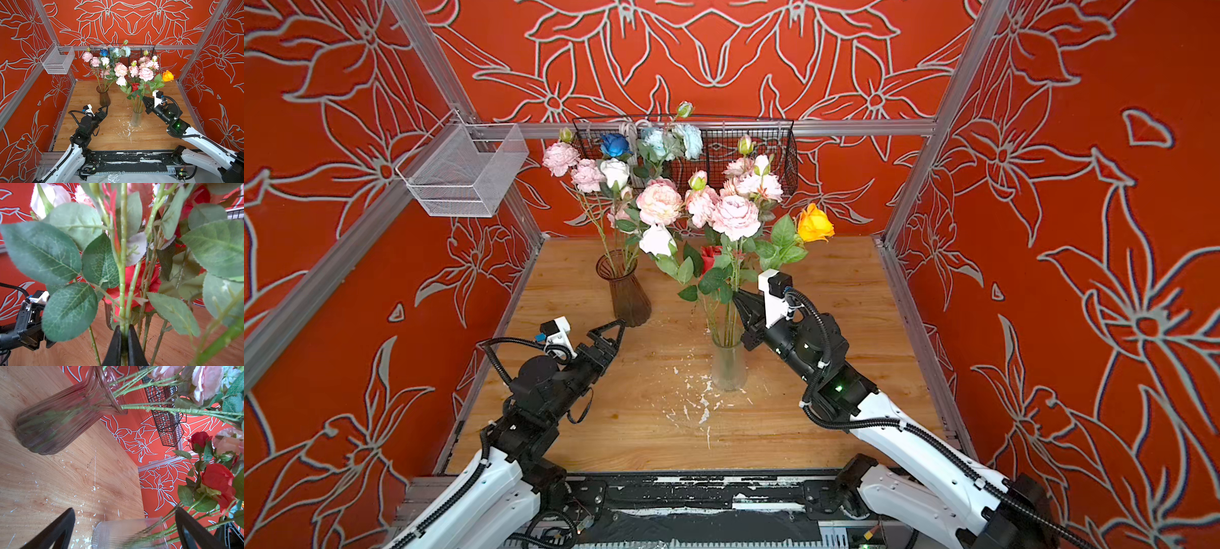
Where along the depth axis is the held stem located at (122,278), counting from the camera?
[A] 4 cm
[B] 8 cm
[B] 8 cm
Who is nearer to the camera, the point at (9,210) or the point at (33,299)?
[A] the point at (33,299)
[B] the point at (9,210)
[A] the point at (33,299)
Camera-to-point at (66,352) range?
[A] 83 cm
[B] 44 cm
[B] 44 cm
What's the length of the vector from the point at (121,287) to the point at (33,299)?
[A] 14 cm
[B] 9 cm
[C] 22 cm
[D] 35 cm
[D] 35 cm
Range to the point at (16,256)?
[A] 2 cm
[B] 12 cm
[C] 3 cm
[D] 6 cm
[D] 6 cm
